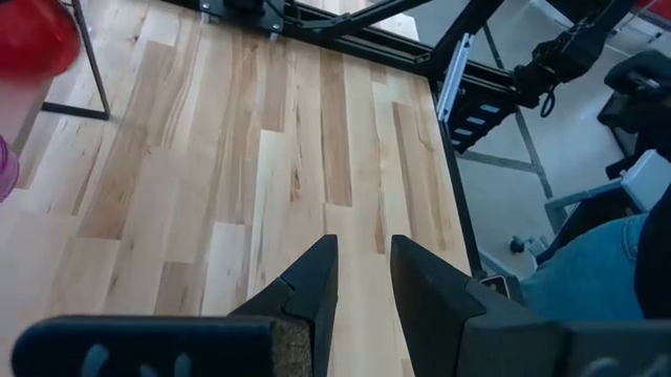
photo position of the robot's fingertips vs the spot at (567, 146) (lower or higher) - Lower.
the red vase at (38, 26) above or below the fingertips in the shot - Above.
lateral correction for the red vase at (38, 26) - 8in left.
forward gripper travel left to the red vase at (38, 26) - 6in.
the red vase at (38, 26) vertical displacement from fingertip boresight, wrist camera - 3in up.
